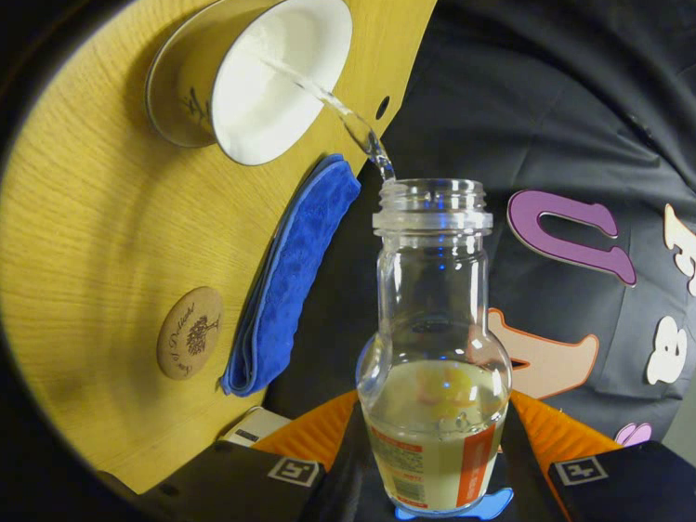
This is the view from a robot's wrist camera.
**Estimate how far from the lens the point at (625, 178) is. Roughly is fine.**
50 centimeters

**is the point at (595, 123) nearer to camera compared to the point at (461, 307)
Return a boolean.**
False

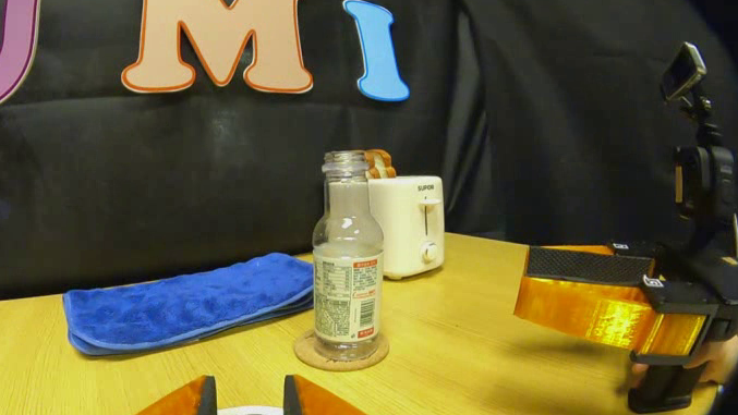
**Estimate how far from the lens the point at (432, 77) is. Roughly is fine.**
80 centimeters

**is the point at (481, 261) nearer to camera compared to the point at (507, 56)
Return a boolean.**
True

